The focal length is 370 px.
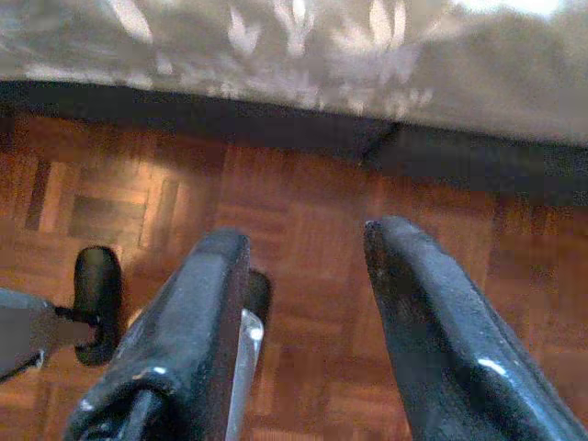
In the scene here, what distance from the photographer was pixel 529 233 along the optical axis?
0.747 metres

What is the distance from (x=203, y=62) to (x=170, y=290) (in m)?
0.358

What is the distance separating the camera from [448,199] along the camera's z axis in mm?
736

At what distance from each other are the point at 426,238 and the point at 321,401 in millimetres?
711

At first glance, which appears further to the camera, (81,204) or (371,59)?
(81,204)

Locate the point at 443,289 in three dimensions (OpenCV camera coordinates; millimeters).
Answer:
(27, 13, 64)

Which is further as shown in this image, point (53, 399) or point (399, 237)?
point (53, 399)

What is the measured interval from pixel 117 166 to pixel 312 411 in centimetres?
59.5

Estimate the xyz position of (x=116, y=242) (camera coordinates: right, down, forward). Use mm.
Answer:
(-330, 46, 691)

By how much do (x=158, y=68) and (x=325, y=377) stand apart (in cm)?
59.7

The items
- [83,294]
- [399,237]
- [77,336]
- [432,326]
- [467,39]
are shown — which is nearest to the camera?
[432,326]

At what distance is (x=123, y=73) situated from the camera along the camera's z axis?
0.416m

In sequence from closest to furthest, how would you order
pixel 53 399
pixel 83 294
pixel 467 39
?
pixel 467 39 → pixel 83 294 → pixel 53 399

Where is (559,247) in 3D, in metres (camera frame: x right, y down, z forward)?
(0.556, 0.061, 0.750)

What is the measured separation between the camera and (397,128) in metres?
0.447

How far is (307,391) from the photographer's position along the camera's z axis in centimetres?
70.0

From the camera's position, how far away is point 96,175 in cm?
68.8

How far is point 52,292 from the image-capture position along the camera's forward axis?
68.6cm

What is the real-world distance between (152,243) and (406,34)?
0.563 m

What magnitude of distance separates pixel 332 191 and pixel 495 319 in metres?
0.658

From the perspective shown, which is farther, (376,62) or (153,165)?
(153,165)

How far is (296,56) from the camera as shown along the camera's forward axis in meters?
0.348

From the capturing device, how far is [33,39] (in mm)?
353
